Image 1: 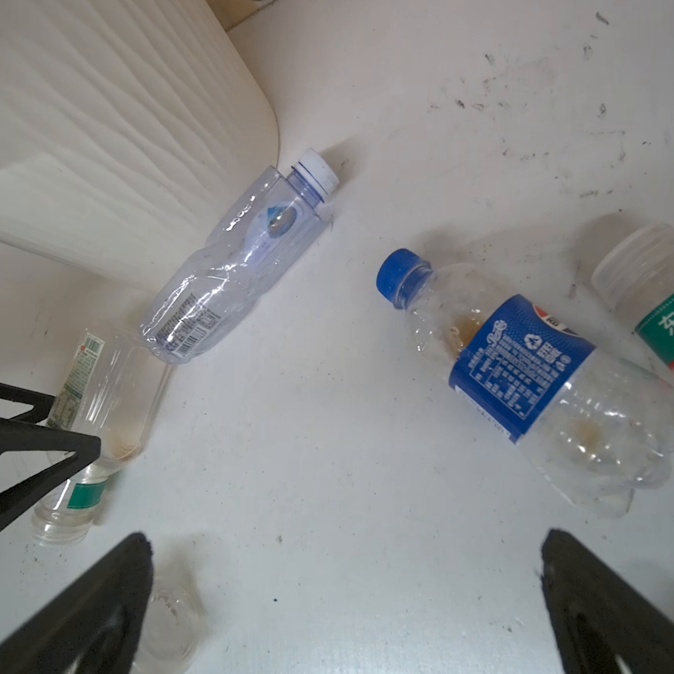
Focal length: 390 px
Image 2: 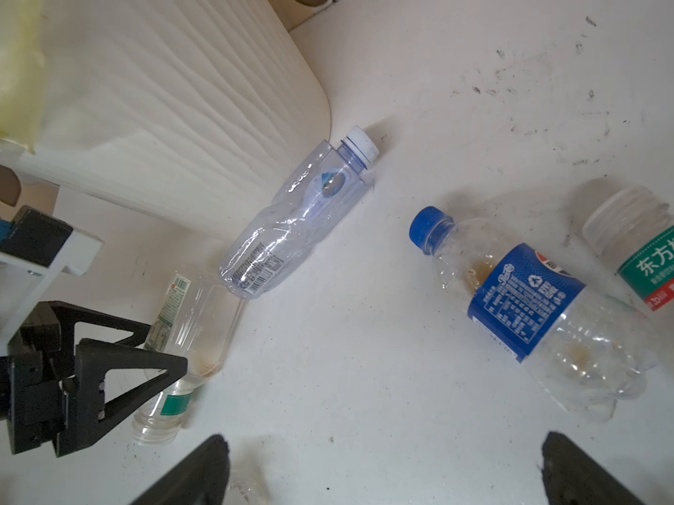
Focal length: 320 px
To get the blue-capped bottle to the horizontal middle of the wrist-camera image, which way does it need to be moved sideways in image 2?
left
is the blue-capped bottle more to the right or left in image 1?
right
